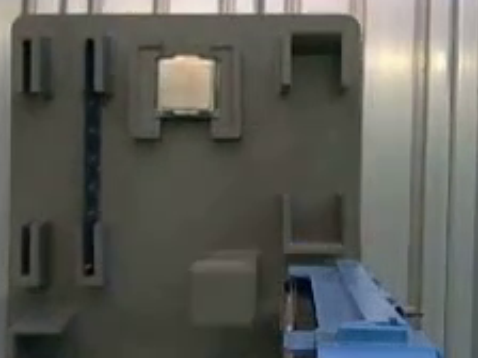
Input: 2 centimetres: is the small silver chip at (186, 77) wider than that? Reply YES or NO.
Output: YES
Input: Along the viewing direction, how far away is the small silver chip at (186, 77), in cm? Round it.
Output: ~49 centimetres
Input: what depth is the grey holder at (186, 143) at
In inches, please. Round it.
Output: ~20 inches
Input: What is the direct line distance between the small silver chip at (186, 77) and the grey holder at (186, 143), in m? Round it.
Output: ~0.04 metres
